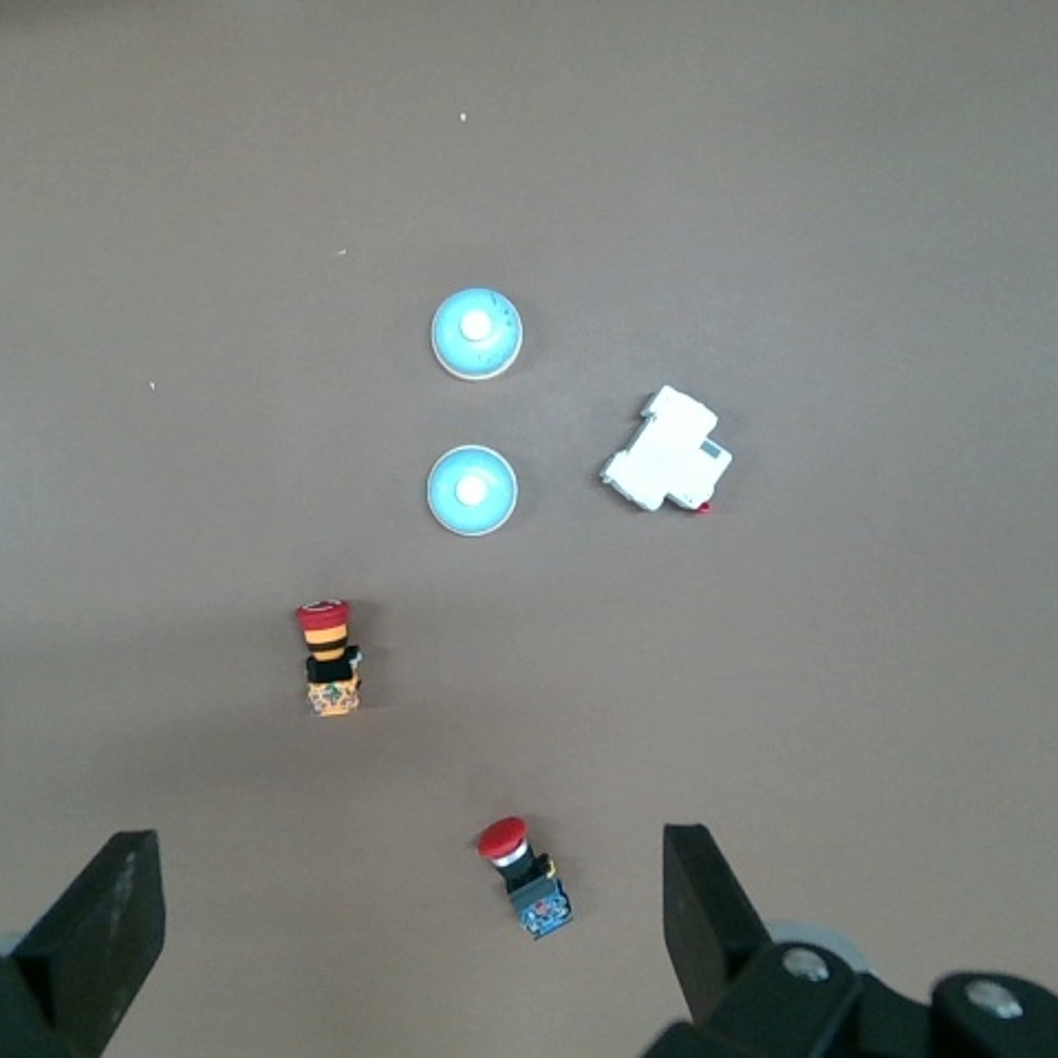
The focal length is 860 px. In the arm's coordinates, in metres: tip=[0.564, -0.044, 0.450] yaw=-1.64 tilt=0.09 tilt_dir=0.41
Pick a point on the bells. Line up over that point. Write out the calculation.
Bells: at (474, 488)
Where the gripper would land: (475, 594)
Gap right in the picture ≈ 0.002 m
Gap up in the picture ≈ 0.076 m
Picture right, in the arm's axes = (cos(yaw), sin(yaw)) = (cos(-1.64), sin(-1.64)) = (-0.069, -0.998)
Picture up, in the arm's axes = (-sin(yaw), cos(yaw)) = (0.998, -0.069)
Move = gap right × picture right + gap up × picture up = 0.002 × (-0.069, -0.998) + 0.076 × (0.998, -0.069) = (0.076, -0.007) m
Goal = tip + move = (0.564, -0.044) + (0.076, -0.007) = (0.640, -0.051) m
Length of the move = √(0.076² + (-0.007)²) = 0.076 m
Lined up to begin with (within 0.02 m)? 0.076 ≥ 0.02, so no
